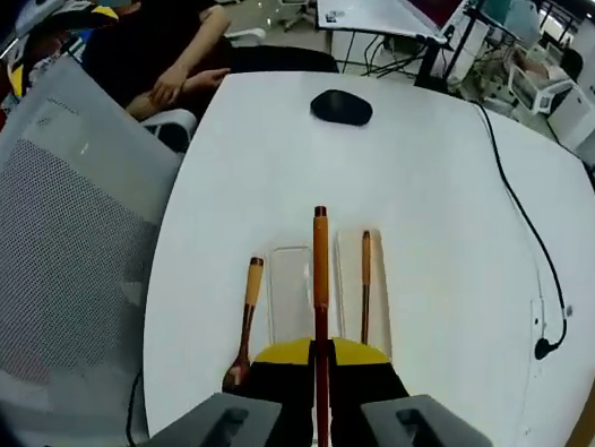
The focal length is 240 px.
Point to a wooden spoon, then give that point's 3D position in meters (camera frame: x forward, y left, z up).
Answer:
(244, 325), at (0.241, 0.059, -0.111)

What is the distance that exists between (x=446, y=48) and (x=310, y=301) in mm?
544

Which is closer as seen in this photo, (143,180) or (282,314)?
(282,314)

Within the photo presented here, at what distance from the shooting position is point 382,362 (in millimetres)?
76

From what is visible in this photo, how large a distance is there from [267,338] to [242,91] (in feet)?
1.383

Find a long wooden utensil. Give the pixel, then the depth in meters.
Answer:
(318,261), 0.136 meters

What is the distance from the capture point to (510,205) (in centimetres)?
29.4

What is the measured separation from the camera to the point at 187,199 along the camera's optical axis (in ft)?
1.024

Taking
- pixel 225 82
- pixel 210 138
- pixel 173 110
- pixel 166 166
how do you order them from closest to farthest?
pixel 166 166, pixel 210 138, pixel 225 82, pixel 173 110

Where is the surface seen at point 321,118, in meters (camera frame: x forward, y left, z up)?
(0.360, -0.037, 0.171)

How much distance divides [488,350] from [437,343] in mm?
93

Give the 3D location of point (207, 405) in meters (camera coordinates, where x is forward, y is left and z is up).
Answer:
(0.050, 0.027, -0.052)

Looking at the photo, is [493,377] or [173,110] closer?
[493,377]

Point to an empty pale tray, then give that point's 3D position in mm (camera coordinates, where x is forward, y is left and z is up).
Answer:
(290, 298), at (256, 9, -82)

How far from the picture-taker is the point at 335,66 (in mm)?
732

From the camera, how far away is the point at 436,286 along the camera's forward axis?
252 millimetres

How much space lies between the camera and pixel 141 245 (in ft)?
0.966

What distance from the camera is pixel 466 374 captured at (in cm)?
20.2

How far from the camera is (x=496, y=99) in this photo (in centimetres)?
150.3

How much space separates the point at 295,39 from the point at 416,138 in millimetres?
2313

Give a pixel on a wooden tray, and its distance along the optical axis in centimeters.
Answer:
[378,291], 24.4 centimeters
